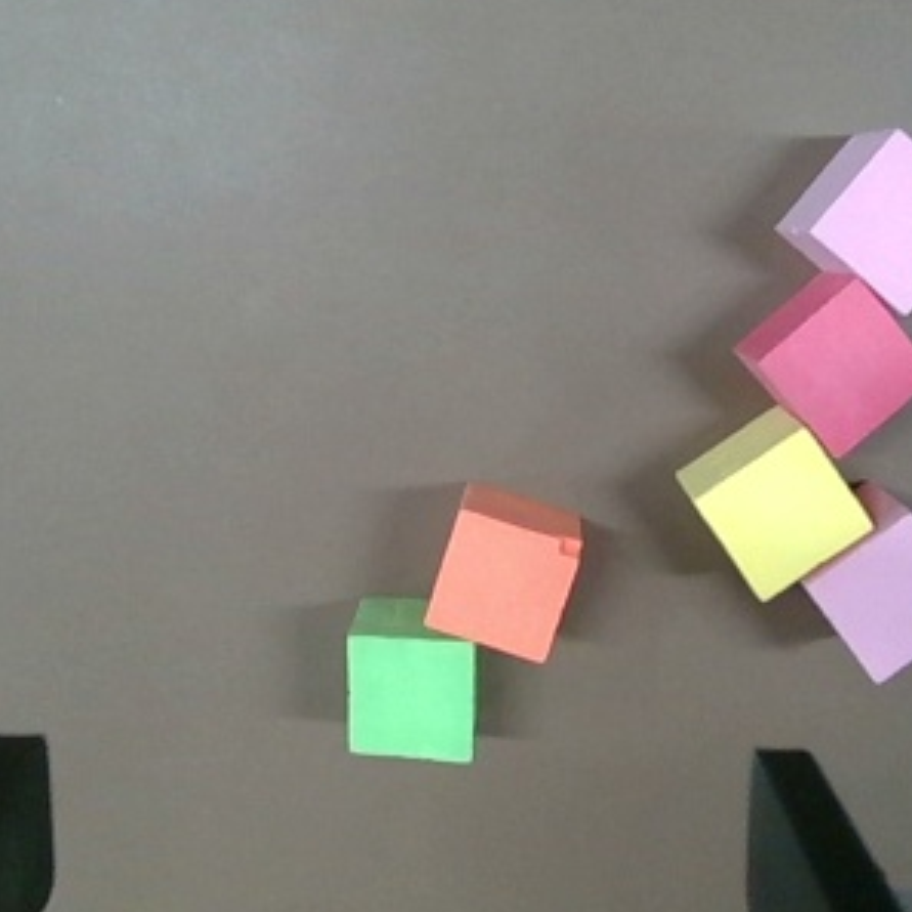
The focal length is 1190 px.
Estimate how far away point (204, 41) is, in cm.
58.5
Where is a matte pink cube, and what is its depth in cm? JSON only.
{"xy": [892, 594], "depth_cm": 54.9}
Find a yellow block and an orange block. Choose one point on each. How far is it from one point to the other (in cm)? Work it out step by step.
Yellow block: at (769, 492), depth ≈ 54.8 cm
Orange block: at (511, 560), depth ≈ 55.1 cm
Gap in the image plane ≈ 12.3 cm
Depth gap = 55.1 − 54.8 = 0.3 cm
Total distance = √(gap in the image plane² + depth gap²) = √(12.3² + 0.3²) = 12.3 cm
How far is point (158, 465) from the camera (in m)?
0.61
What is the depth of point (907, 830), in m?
0.63
